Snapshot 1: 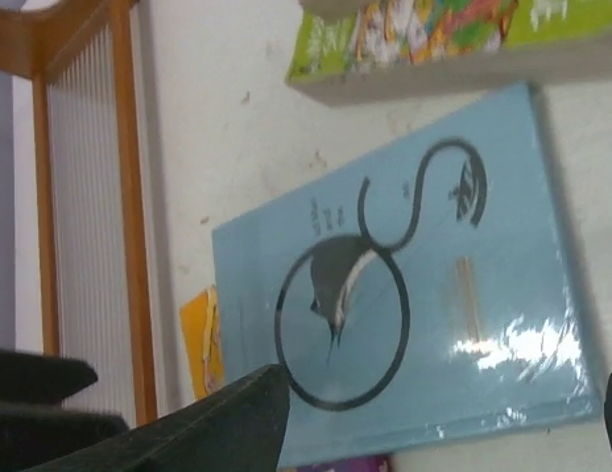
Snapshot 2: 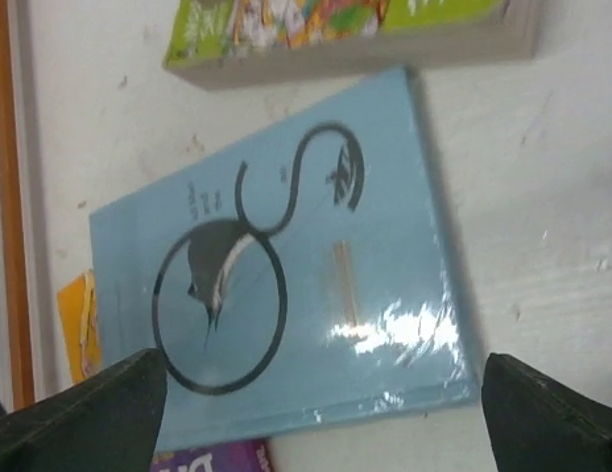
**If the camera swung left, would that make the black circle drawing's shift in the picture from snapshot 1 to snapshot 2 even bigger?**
no

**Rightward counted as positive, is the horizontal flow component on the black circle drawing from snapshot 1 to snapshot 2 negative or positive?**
negative

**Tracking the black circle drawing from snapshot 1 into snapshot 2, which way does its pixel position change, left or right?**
left

